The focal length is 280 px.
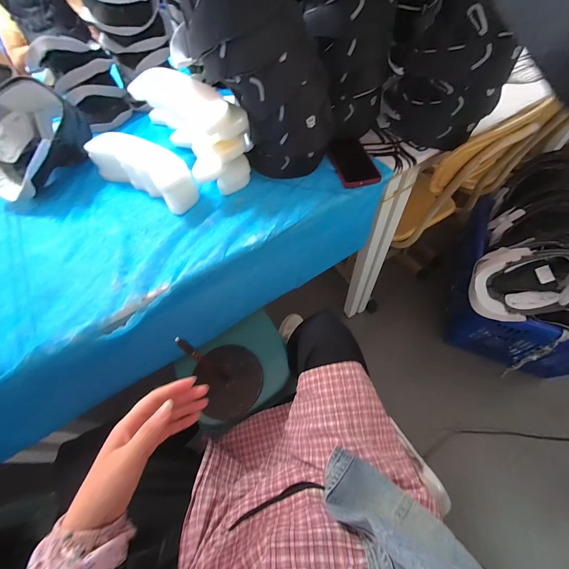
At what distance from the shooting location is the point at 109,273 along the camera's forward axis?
18.79 inches

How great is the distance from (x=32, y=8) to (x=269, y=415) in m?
1.063

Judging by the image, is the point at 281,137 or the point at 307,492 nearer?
the point at 307,492

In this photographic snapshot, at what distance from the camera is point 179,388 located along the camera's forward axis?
324mm

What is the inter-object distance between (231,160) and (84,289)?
34.6cm

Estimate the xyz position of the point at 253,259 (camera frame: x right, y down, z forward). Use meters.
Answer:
(-0.058, -0.047, 0.524)

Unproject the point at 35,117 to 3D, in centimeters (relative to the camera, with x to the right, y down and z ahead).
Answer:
(-56.9, -38.2, 63.4)

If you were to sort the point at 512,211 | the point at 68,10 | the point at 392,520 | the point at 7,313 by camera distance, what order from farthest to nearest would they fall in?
the point at 512,211 → the point at 68,10 → the point at 7,313 → the point at 392,520

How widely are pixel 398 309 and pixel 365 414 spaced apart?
802 mm

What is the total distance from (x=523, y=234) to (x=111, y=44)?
4.138 ft

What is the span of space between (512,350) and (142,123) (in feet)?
4.304

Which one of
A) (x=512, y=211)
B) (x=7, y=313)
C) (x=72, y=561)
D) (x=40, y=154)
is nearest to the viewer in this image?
(x=72, y=561)

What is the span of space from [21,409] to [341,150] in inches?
31.01

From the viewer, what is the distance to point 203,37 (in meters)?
0.386

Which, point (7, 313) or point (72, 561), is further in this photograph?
point (7, 313)

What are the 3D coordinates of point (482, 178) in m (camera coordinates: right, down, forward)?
(0.570, -0.305, 0.799)

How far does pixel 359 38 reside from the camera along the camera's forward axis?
18.88 inches

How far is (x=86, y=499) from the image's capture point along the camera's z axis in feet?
0.841

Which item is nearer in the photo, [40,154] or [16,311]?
[16,311]

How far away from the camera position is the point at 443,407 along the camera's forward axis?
40.11 inches

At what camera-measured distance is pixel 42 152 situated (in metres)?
0.552

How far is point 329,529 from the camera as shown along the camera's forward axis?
12.90 inches

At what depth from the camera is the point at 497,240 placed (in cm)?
90.3
